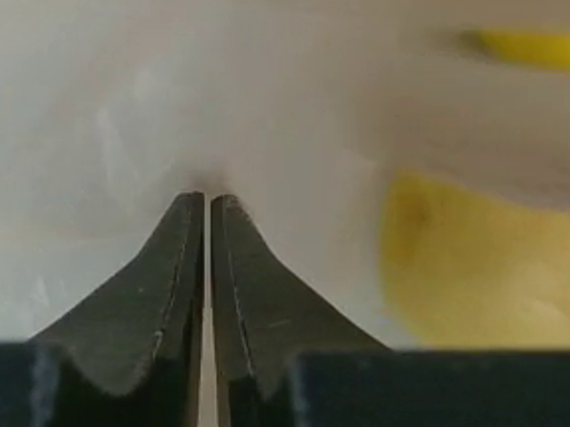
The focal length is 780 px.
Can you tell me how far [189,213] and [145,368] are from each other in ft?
0.212

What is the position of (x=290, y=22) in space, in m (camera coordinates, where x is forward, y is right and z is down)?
(0.222, 0.001, -0.055)

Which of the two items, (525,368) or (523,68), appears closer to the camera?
(525,368)

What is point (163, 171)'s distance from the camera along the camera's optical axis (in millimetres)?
227

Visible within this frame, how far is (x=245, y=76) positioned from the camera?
0.223 meters

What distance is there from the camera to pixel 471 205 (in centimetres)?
20.9

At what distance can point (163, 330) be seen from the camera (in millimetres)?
87

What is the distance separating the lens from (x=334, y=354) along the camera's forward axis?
0.037 meters

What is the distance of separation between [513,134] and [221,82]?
8.5 centimetres

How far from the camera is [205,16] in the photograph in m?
0.220

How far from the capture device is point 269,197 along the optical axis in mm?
228

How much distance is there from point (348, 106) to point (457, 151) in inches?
1.33

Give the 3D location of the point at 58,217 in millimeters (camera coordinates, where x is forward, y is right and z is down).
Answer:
(226, -66, 1)

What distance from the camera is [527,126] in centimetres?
23.2

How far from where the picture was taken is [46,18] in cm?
21.4

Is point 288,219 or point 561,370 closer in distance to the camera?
point 561,370

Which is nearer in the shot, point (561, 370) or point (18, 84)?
point (561, 370)

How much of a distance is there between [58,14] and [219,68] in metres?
0.048

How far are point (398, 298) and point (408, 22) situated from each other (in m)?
0.077

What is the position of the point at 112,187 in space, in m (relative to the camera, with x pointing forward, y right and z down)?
(0.226, -0.051, -0.008)

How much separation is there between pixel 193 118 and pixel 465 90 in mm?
78
